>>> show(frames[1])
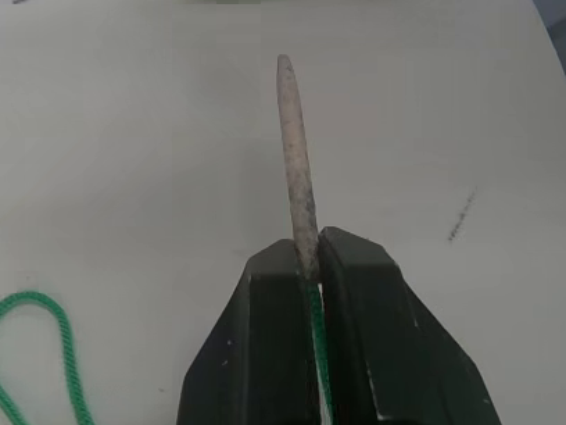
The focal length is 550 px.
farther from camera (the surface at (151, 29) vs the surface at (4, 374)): the surface at (151, 29)
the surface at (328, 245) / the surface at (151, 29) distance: 0.11 meters
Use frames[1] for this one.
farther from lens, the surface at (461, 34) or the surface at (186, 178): the surface at (461, 34)
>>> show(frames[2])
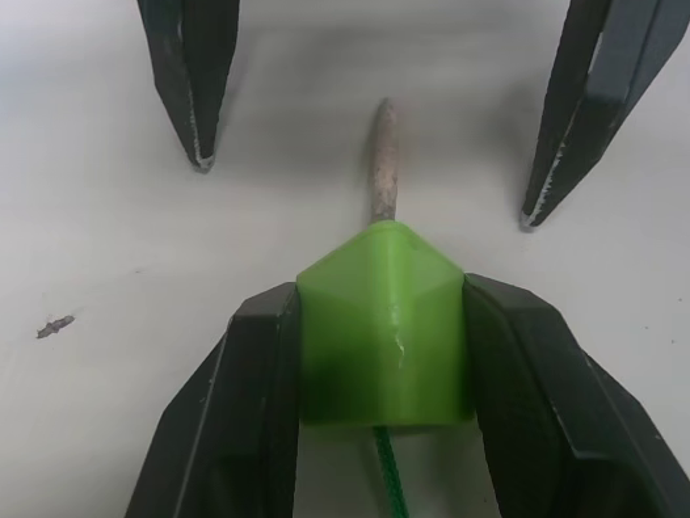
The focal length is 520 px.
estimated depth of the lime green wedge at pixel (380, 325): 0.08 meters
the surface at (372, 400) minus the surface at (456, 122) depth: -0.04 meters
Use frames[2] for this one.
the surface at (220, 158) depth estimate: 0.12 meters
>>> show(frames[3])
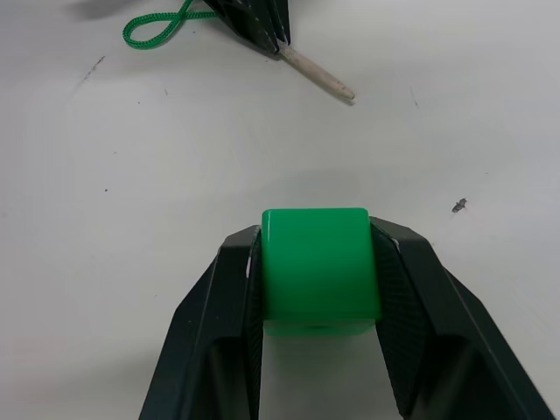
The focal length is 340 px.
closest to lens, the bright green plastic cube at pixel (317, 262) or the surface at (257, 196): the bright green plastic cube at pixel (317, 262)
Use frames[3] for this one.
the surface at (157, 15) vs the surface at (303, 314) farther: the surface at (157, 15)
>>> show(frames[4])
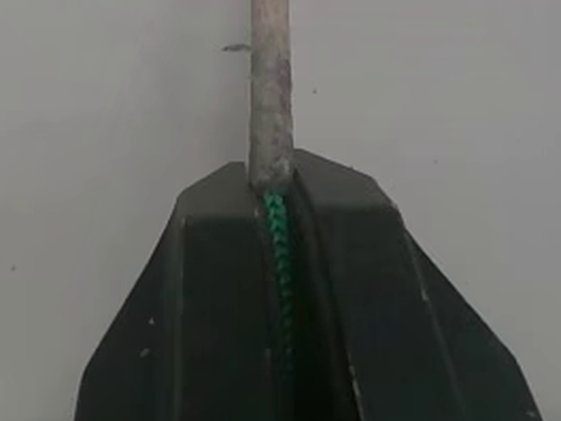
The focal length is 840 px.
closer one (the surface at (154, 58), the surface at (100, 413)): the surface at (100, 413)
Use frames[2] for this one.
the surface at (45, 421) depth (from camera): 0.09 meters
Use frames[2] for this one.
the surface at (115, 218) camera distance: 0.11 meters
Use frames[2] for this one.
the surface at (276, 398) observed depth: 0.07 meters
